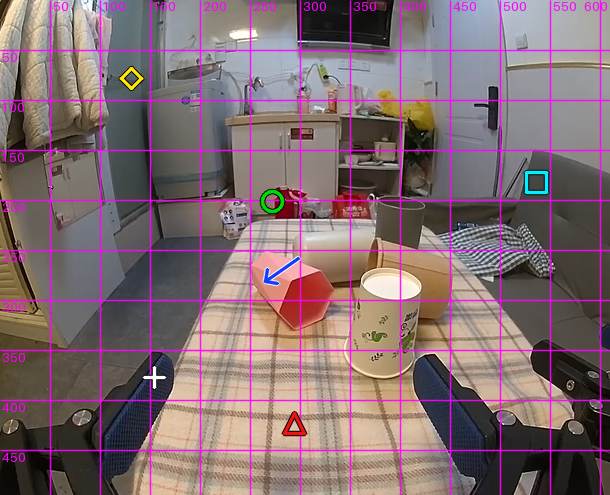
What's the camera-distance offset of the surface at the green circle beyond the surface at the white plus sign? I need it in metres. 1.948
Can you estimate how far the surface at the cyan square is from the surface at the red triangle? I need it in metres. 1.280
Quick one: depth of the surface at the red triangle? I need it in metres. 0.200
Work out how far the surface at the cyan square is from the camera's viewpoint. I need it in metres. 0.916
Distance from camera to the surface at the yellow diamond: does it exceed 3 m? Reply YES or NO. NO.
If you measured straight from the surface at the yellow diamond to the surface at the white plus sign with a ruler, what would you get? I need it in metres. 2.040
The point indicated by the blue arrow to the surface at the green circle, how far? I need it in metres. 1.751
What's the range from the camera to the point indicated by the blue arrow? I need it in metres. 0.326
